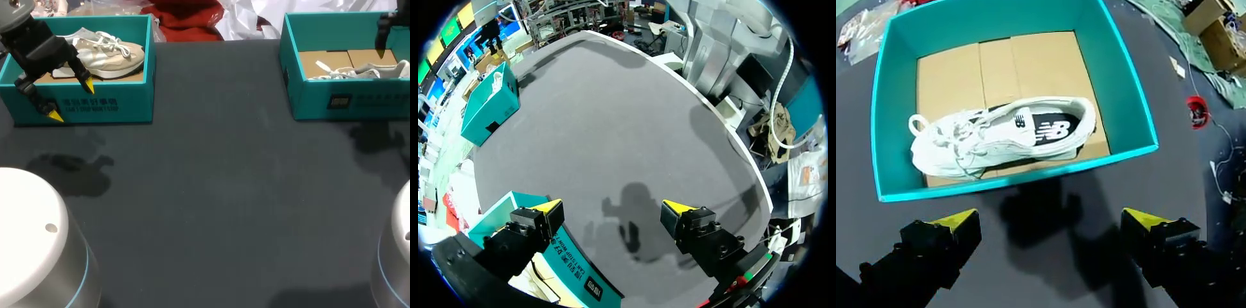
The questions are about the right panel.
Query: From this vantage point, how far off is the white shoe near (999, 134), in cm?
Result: 24.9
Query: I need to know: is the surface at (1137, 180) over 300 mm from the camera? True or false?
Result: true
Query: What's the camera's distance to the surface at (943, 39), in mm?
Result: 308
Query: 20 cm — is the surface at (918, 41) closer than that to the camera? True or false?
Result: false
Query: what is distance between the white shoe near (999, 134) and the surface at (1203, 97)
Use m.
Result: 1.972
